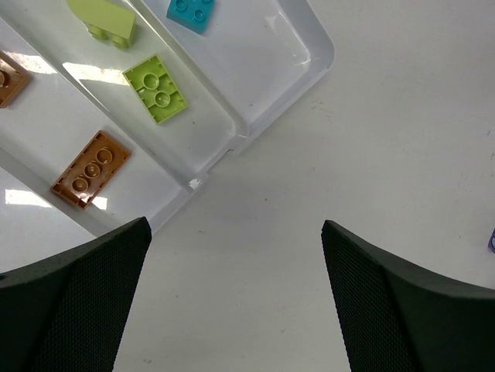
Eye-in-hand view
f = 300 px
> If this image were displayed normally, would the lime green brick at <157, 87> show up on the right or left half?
left
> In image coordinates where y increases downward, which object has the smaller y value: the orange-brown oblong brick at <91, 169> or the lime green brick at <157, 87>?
the lime green brick
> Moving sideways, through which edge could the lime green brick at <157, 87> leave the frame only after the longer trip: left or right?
right
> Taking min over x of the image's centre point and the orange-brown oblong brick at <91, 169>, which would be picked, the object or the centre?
the object
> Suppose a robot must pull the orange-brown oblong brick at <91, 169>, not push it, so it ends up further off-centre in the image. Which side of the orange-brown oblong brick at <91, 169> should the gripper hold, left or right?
left
